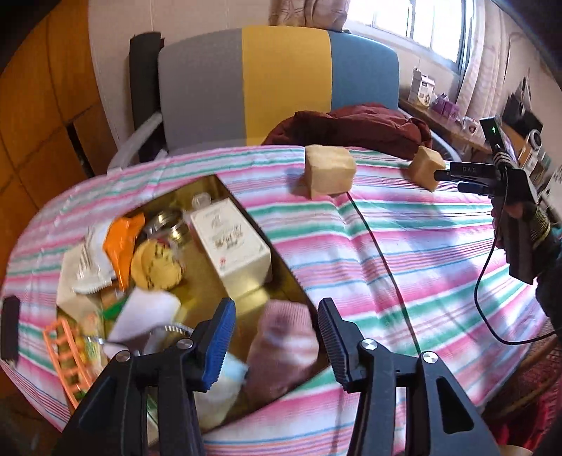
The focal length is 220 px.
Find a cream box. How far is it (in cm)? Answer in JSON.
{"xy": [234, 242], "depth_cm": 20.3}
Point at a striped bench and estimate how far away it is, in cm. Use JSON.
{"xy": [404, 253], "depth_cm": 26.1}
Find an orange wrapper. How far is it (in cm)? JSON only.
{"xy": [123, 242], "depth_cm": 19.8}
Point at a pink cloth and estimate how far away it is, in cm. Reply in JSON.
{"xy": [285, 344], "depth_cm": 15.0}
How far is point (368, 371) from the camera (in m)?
0.063
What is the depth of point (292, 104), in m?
0.780
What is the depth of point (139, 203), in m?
0.330
